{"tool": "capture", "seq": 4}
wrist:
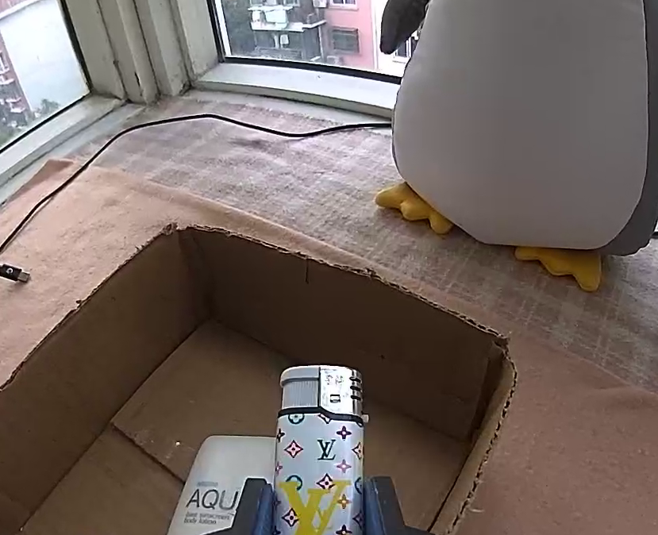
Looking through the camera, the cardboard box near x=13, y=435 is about 17 cm away.
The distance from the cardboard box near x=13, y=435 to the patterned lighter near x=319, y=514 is 15 cm.
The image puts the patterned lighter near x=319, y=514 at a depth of 10 cm.
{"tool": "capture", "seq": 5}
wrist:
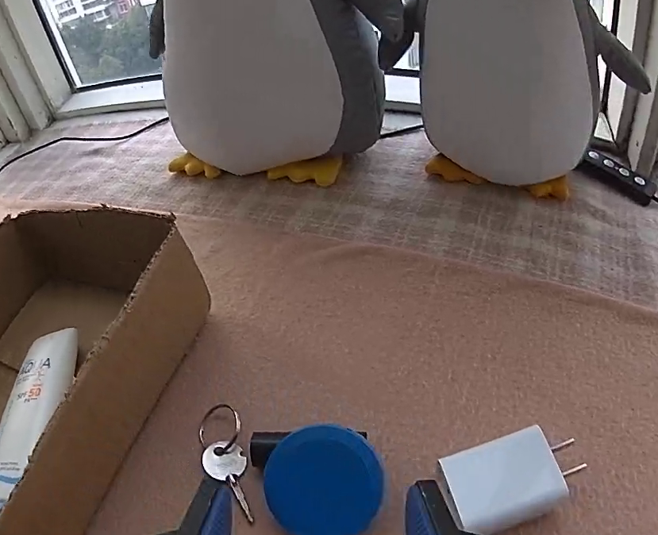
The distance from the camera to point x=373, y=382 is 23 cm.
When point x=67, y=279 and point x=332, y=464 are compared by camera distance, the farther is point x=67, y=279.
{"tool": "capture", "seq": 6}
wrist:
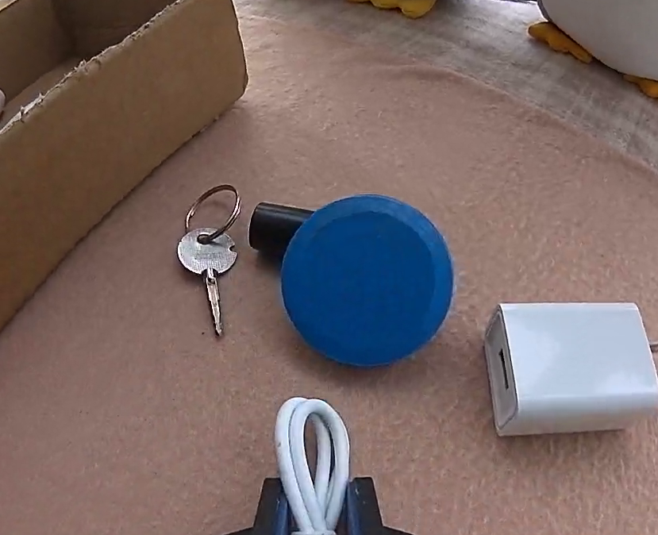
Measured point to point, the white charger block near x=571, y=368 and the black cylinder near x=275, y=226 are 10 cm apart.
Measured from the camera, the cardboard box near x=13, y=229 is 14 cm away.
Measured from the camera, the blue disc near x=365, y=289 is 13 cm away.
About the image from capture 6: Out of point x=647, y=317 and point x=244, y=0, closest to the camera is point x=647, y=317.
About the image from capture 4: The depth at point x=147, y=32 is 48 cm.
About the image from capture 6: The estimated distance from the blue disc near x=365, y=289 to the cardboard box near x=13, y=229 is 12 cm.
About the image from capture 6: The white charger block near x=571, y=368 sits 12 cm from the camera.
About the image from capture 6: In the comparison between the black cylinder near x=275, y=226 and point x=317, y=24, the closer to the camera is the black cylinder near x=275, y=226.
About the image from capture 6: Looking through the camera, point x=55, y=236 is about 16 cm away.
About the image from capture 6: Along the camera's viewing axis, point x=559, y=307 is 13 cm out.
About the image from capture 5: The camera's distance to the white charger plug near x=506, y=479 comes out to 17 cm.
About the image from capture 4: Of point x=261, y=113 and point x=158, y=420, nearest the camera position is point x=158, y=420.
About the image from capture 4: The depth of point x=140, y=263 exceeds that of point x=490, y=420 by 7 cm.
